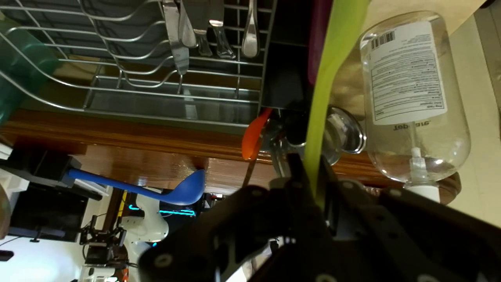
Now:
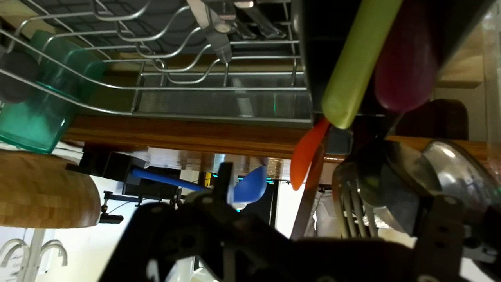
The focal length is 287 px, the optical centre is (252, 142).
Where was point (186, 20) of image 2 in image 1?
[153, 35]
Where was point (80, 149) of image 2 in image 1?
[9, 149]
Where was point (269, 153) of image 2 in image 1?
[212, 154]
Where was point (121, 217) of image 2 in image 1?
[11, 253]
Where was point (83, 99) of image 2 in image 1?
[32, 90]
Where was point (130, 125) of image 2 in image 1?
[78, 121]
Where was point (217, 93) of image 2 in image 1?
[168, 99]
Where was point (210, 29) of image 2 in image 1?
[177, 43]
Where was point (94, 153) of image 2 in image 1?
[28, 151]
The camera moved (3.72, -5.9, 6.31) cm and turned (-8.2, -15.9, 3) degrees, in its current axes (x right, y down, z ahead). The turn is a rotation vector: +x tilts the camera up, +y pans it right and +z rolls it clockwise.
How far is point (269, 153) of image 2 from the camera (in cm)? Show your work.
Same point in image 1: (212, 154)
Lens distortion: small
Without the rotation = (212, 154) rotated by (8.2, 15.9, -3) degrees = (292, 113)
Parallax in y = 113 - 153 = -40 px
Pixels from centre = 113 - 142 = -29 px
Depth = (focal length * move down - pixels from centre * move ahead) / parallax = (287 * (-5.9) - (-29) * 6.31) / (-40) = (-1693.3 - (-182.99)) / (-40) = -1510.31 / (-40) = 37.8 cm
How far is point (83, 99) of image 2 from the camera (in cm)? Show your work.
Same point in image 1: (32, 90)
Lens distortion: small
Without the rotation = (32, 90) rotated by (8.2, 15.9, -3) degrees = (131, 66)
Parallax in x = 131 - 83 = 48 px
Pixels from centre = 131 - 252 = -121 px
Depth = (focal length * move right - pixels from centre * move ahead) / parallax = (287 * 3.72 - (-121) * 6.31) / 48 = (1067.64 - (-763.51)) / 48 = 1831.15 / 48 = 38.1 cm
